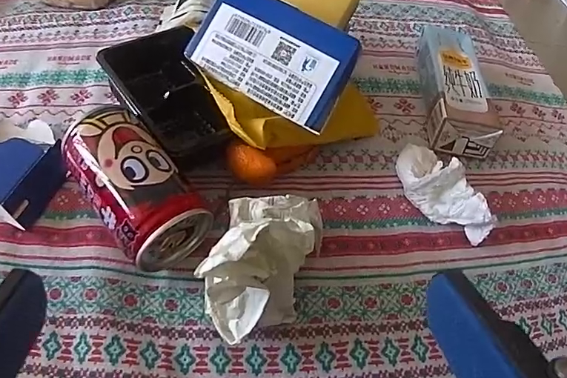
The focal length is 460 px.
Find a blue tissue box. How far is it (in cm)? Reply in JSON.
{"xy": [264, 48], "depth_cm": 25.2}
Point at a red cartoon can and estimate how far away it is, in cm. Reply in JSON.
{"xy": [157, 219], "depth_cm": 21.3}
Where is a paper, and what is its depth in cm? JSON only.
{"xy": [247, 273], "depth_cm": 18.3}
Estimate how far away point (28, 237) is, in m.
0.251
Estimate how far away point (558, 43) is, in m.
1.032
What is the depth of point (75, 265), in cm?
23.9
